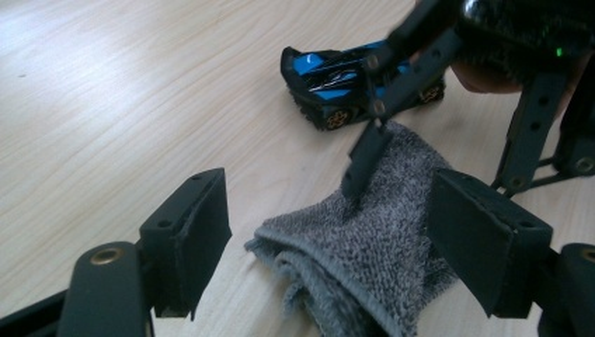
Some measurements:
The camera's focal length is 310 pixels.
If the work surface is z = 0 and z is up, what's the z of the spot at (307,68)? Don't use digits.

Three centimetres

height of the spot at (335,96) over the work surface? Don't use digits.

Three centimetres

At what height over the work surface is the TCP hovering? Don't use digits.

Eight centimetres

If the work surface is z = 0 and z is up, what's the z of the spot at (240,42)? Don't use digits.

Zero centimetres

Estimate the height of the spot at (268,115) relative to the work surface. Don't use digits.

Zero centimetres

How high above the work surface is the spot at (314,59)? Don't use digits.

Three centimetres

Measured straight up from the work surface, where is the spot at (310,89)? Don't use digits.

Three centimetres

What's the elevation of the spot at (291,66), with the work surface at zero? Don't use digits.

Three centimetres

